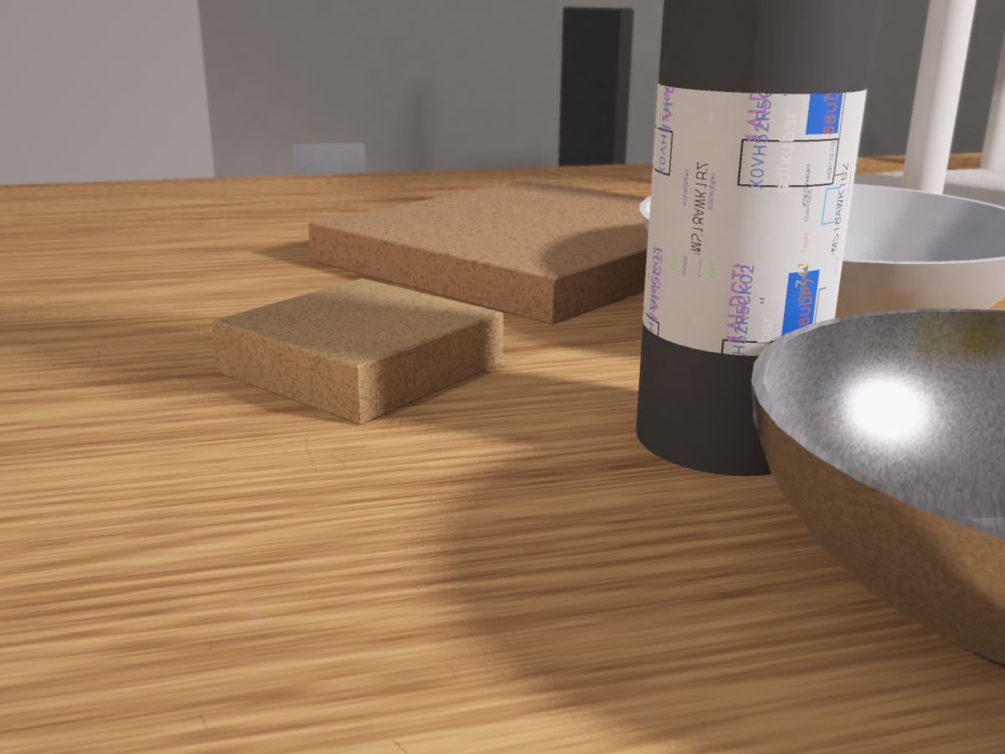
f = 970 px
depth check: the box at (358,347) vs the point at (446,731), which is farther
Options: the point at (446,731) | the box at (358,347)
Answer:
the box at (358,347)
does the point at (358,81) sit further than 600 cm away from the lens
Options: Yes | No
Answer:
No
What is the distance between the camera and the point at (914,389)?
Options: 17.5 cm | 29.7 cm
Answer:
29.7 cm
In this picture, how far from the camera is the point at (302,316)?
Options: 19.0 cm | 9.5 cm | 4.8 cm | 37.9 cm
Answer:
37.9 cm
